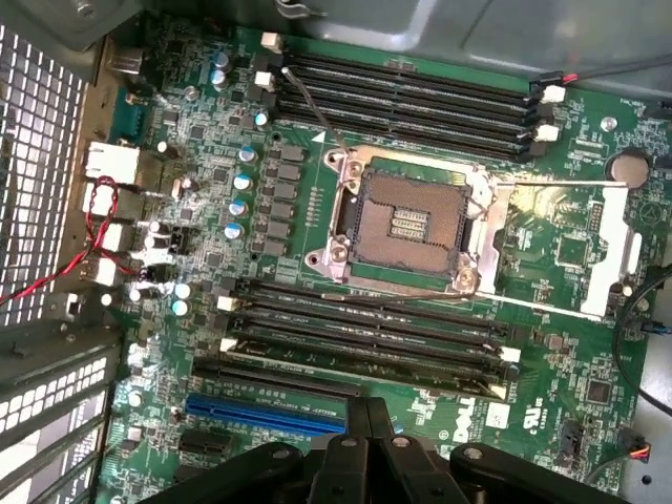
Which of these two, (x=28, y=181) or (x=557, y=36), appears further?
(x=557, y=36)

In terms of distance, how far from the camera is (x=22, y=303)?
175mm

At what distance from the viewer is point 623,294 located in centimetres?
22.5

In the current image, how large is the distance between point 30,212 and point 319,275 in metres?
0.135

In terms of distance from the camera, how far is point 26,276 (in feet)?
0.574

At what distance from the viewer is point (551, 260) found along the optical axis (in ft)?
0.747

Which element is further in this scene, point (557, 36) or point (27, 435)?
point (557, 36)

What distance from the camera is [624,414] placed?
0.747 ft

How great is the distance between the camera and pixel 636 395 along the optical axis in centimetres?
22.7

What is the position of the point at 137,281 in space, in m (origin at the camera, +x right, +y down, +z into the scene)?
(-0.109, 0.014, 0.226)

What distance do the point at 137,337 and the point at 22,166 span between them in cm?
10.5

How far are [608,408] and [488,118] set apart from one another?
175 mm

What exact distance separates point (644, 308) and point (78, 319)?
0.999 ft

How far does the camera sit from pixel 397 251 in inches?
8.89

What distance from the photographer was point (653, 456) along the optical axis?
0.230 m

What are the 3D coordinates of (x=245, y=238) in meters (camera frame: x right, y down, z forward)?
(-0.049, -0.010, 0.227)

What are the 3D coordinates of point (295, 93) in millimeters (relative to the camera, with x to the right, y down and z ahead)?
(-21, -88, 223)

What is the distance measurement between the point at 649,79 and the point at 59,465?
346 mm

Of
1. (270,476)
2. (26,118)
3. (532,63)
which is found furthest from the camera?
(532,63)

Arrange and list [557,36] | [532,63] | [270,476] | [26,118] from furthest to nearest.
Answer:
[532,63], [557,36], [26,118], [270,476]

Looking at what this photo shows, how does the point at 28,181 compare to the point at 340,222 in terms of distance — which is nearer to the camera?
the point at 28,181

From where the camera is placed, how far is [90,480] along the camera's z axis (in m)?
0.221

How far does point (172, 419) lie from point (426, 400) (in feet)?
0.459
